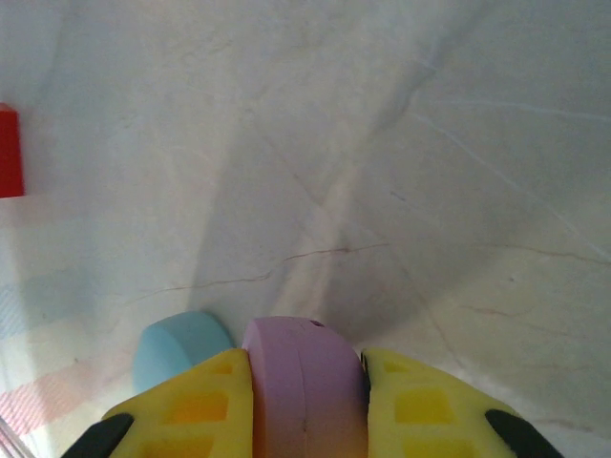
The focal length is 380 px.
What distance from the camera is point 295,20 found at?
0.109m

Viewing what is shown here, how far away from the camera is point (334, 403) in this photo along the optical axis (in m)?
0.073

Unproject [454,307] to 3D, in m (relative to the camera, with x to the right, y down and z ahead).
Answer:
(0.040, 0.020, 0.096)

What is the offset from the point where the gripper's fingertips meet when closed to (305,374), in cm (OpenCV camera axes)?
(0.0, -0.6, -1.7)

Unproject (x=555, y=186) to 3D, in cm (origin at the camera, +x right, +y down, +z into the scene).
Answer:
(5.4, -0.9, 7.8)

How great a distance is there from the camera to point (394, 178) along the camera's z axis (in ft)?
0.328

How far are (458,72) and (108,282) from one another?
0.215 metres

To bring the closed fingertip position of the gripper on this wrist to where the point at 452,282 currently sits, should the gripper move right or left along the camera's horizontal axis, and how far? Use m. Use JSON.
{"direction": "right", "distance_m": 0.037}

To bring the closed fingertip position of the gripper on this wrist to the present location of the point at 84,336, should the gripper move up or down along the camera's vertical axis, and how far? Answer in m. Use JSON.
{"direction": "down", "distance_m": 0.040}

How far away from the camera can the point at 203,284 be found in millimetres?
163

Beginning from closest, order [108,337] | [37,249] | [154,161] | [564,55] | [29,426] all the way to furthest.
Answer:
[564,55]
[154,161]
[108,337]
[37,249]
[29,426]

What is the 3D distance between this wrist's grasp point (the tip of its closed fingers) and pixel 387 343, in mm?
30

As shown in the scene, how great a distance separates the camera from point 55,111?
8.81 inches

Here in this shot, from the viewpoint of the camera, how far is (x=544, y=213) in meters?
0.080

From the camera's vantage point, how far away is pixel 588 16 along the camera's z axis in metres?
0.070

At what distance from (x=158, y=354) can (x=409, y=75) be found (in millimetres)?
133

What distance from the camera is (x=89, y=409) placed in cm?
28.7

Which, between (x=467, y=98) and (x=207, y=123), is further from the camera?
(x=207, y=123)

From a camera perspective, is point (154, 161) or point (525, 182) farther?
point (154, 161)

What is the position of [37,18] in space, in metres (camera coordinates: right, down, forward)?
(-0.152, -0.122, 0.215)

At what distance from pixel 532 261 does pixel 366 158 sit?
0.048 metres

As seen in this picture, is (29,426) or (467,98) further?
(29,426)

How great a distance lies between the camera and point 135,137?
0.175 m

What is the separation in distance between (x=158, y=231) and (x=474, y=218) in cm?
14.0

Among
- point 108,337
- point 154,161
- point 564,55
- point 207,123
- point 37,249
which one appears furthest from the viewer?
point 37,249
